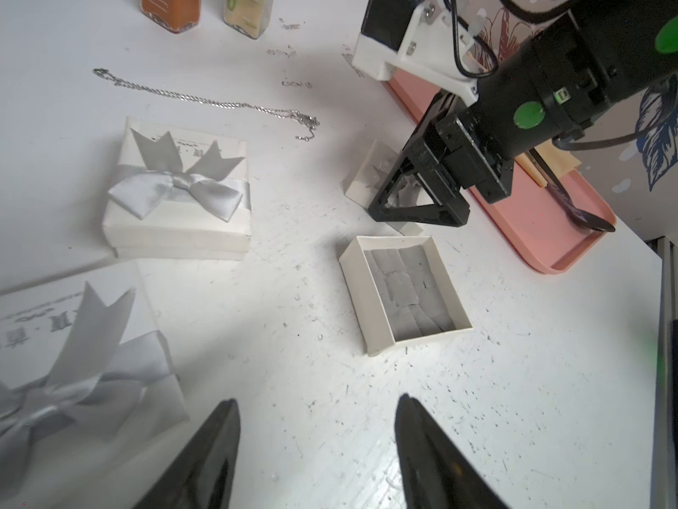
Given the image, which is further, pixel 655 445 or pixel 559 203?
pixel 559 203

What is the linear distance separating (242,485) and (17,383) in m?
0.102

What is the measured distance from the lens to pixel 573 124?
17.7cm

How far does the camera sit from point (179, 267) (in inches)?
6.71

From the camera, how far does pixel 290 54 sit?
0.333 m

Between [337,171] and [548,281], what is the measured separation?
25.9 cm

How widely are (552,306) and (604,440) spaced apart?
110 millimetres

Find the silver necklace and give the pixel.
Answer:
(211, 103)

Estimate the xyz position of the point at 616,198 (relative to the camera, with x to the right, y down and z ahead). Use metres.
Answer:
(0.505, -0.097, 0.563)

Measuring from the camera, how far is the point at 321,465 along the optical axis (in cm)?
15.7

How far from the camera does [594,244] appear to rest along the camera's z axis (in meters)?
0.392

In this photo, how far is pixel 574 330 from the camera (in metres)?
0.309

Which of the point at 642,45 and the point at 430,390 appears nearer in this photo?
the point at 642,45

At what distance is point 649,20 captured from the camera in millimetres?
142

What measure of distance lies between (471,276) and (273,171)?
20.5 centimetres

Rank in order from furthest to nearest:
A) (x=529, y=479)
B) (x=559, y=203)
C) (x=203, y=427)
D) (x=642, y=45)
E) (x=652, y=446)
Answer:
(x=559, y=203) → (x=652, y=446) → (x=529, y=479) → (x=642, y=45) → (x=203, y=427)

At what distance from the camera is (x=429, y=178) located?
19.5cm

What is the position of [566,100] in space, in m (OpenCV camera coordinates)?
(0.126, -0.081, 0.169)
